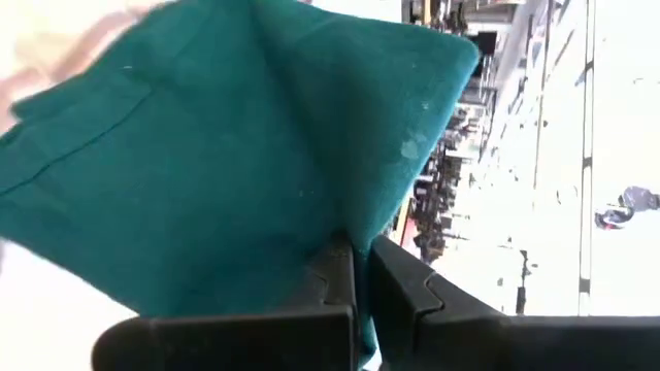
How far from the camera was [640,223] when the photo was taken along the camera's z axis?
3.309 m

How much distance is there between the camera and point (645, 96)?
11.695 ft

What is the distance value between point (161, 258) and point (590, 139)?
15.988ft

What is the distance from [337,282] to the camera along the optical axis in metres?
0.069

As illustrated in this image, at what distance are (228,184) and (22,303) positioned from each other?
0.573 feet

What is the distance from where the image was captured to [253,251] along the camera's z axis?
128mm

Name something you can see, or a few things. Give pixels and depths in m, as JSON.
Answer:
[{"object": "dark green cloth", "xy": [345, 232], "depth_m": 0.103}]

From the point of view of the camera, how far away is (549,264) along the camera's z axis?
3879 mm

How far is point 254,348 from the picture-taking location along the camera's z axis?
3.5 centimetres

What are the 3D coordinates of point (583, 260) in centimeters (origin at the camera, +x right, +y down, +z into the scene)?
(276.4, 78.7, 362.6)

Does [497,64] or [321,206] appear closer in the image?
[321,206]

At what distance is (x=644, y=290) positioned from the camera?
3.150 m

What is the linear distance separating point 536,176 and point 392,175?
194.32 inches

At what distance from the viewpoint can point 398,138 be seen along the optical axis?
9.9 cm

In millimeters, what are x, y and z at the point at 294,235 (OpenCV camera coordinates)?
(-14, 18, 125)

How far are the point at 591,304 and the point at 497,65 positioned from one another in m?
3.813

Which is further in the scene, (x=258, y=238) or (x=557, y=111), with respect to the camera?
(x=557, y=111)
